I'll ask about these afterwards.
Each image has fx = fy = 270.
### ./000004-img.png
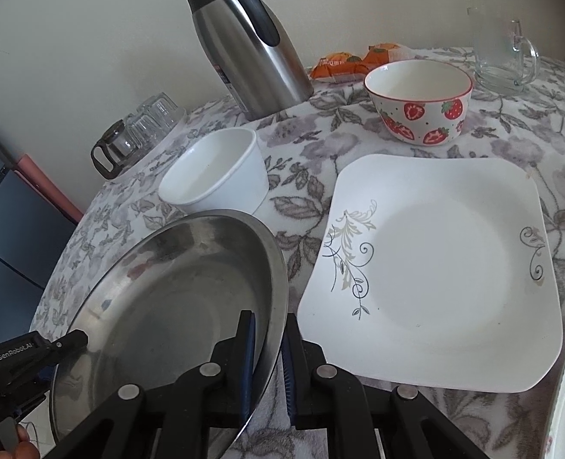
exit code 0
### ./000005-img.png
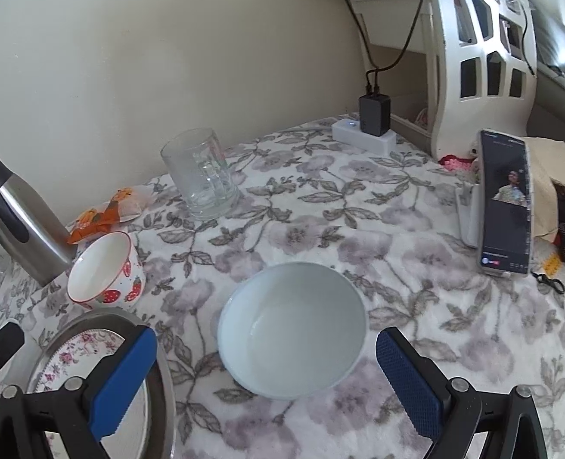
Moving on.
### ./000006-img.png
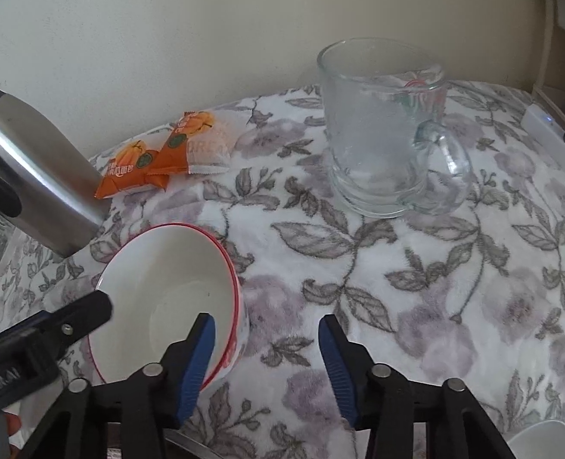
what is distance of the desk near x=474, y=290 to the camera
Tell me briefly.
Roughly 0.15m.
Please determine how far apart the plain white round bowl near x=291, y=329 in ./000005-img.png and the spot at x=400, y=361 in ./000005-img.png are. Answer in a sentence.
It comes to 0.14m.
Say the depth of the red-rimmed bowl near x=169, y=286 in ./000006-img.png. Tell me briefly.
About 0.20m from the camera.
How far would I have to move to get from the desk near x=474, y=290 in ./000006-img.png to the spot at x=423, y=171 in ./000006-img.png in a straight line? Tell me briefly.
Roughly 0.09m in a straight line.
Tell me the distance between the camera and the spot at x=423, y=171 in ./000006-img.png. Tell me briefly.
About 0.15m from the camera.
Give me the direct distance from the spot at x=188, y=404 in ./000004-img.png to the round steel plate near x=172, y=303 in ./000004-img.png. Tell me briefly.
0.15m
